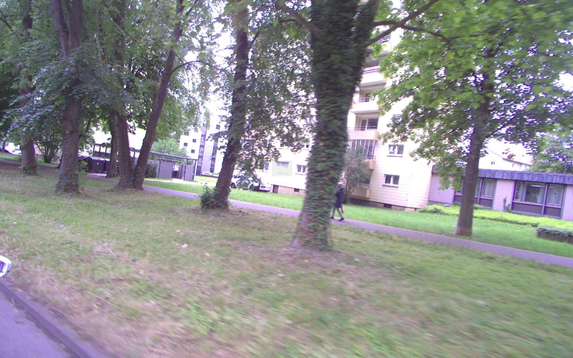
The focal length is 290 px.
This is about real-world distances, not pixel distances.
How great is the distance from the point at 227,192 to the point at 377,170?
61.7 ft

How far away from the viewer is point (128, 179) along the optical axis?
14.5m

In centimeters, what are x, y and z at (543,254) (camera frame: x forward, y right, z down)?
(1021, 886, 227)

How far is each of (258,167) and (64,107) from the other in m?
6.76

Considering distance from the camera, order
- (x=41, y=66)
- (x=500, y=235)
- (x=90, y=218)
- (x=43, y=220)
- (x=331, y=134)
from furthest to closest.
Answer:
(x=500, y=235) > (x=41, y=66) > (x=90, y=218) > (x=43, y=220) > (x=331, y=134)

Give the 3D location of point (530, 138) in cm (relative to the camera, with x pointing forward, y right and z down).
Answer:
(1321, 1088, -209)

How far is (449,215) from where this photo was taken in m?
22.9

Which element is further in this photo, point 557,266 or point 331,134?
point 557,266

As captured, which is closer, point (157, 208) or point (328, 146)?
point (328, 146)

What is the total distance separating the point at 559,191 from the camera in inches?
886

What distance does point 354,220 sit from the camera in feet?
47.3

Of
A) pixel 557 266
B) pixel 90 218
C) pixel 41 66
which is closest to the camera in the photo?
pixel 90 218

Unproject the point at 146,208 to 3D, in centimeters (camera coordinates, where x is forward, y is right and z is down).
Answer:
(980, -471, 70)

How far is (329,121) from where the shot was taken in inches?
212

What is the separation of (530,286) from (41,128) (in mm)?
14264

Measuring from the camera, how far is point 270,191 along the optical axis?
3048cm

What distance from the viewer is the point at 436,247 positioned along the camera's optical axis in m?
9.23

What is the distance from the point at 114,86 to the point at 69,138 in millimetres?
2722

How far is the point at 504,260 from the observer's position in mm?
8311

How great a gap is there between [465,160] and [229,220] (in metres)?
11.9

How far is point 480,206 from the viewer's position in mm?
24854

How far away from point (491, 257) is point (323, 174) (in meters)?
6.34
